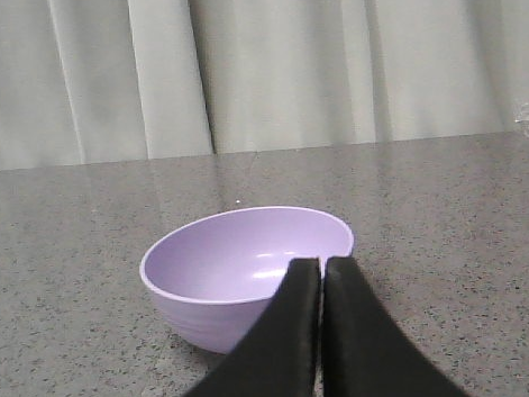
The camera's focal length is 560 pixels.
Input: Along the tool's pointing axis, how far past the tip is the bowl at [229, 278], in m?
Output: About 0.237 meters.
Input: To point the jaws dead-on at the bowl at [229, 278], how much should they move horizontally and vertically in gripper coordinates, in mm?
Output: Left 63 millimeters / down 147 millimeters.
